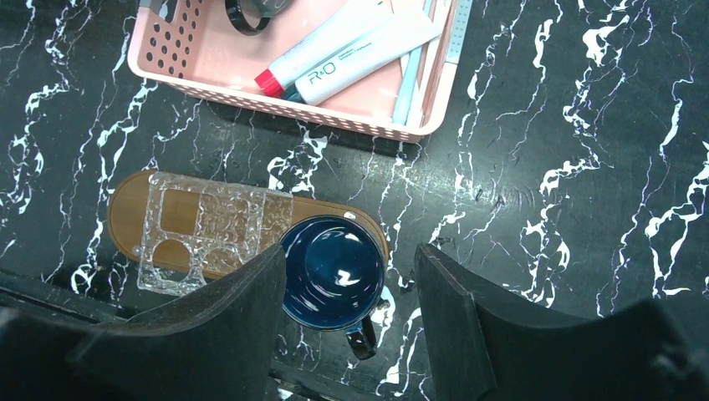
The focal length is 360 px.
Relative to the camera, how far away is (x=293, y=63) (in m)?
0.372

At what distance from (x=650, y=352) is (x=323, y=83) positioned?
0.363 meters

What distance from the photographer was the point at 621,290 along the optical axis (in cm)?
35.6

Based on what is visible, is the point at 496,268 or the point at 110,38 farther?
the point at 110,38

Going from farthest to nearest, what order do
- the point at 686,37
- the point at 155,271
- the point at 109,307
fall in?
the point at 109,307 > the point at 686,37 > the point at 155,271

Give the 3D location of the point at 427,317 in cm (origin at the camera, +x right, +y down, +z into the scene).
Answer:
(2.5, 3.9, 12.4)

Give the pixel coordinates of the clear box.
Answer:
(210,235)

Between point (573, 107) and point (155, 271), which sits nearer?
point (155, 271)

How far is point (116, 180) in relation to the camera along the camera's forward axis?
423mm

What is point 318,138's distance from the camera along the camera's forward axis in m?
0.397

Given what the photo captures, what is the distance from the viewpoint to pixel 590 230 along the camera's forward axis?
14.22 inches

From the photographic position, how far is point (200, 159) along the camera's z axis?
1.351 feet

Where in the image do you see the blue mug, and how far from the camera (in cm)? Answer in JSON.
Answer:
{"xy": [334, 271], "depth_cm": 34.1}

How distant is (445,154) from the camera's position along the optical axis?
0.381m

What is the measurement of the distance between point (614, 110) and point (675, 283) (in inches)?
7.09

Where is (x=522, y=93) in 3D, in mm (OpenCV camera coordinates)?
(174, -115, 375)

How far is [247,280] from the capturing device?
0.100 m

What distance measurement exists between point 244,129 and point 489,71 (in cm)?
27.3

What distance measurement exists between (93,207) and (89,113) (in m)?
0.114
